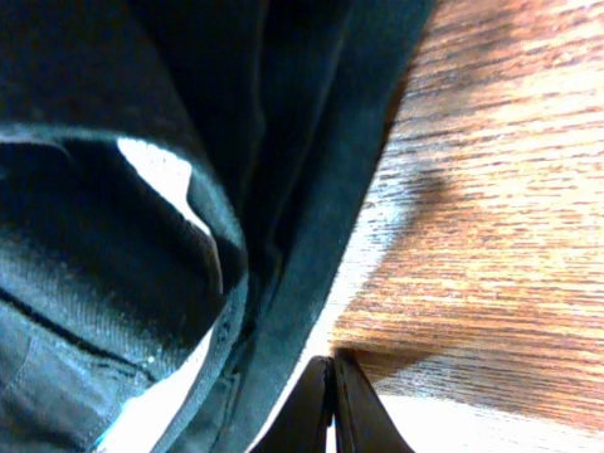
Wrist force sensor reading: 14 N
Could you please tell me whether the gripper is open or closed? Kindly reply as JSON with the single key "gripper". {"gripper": "closed"}
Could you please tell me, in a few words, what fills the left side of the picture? Dark, folded fabric
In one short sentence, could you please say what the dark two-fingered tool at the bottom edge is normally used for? It is normally used for grasping and holding objects.
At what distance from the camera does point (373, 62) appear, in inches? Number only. 2.3
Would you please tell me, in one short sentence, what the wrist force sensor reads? The wrist force sensor reads 14 N.
